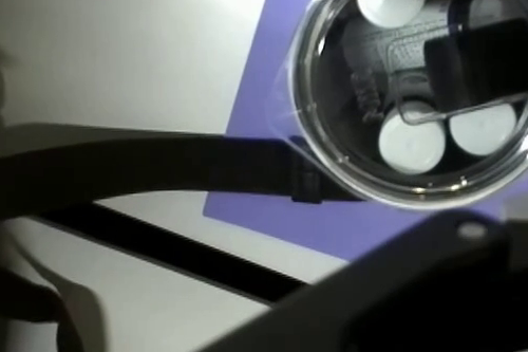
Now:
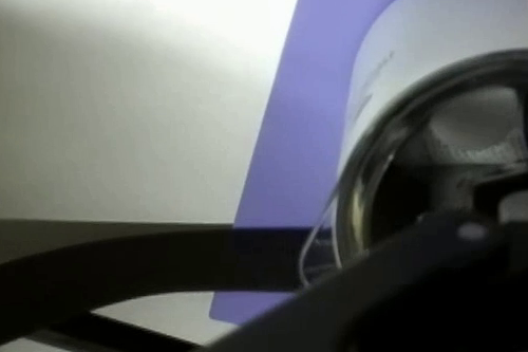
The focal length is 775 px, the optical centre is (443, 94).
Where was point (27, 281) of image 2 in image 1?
[55, 166]
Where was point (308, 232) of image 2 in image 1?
[286, 141]
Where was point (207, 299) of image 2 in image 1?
[201, 199]
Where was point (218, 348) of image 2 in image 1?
on the gripper
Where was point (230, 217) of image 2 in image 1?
[221, 127]
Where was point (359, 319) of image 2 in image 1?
on the gripper
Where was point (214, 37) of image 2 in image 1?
out of view
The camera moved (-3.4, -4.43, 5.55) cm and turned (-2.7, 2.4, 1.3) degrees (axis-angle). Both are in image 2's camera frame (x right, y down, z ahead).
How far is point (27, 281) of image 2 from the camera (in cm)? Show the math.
Same point in image 1: (55, 166)
Lens distortion: small
Corrected for the turn = (55, 166) rotated by (2.7, -2.4, -1.3) degrees = (16, 140)
Disparity in y = 140 − 281 = -141 px
Pixels from centre = 140 − 94 = 46 px
Depth = (focal length × move down − pixels from centre × move ahead) ÷ disparity = (775 × (-4.43) − 46 × 5.55) ÷ (-141) = (-3433.25 − 255.3) ÷ (-141) = -3688.55 ÷ (-141) = 26.2 cm
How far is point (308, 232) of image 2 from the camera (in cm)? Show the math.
Same point in image 1: (286, 141)
Lens distortion: small
Corrected for the turn = (286, 141) rotated by (2.7, -2.4, -1.3) degrees = (253, 109)
Disparity in y = 109 − 232 = -123 px
Pixels from centre = 109 − 94 = 15 px
Depth = (focal length × move down − pixels from centre × move ahead) ÷ disparity = (775 × (-4.43) − 15 × 5.55) ÷ (-123) = (-3433.25 − 83.25) ÷ (-123) = -3516.5 ÷ (-123) = 28.6 cm
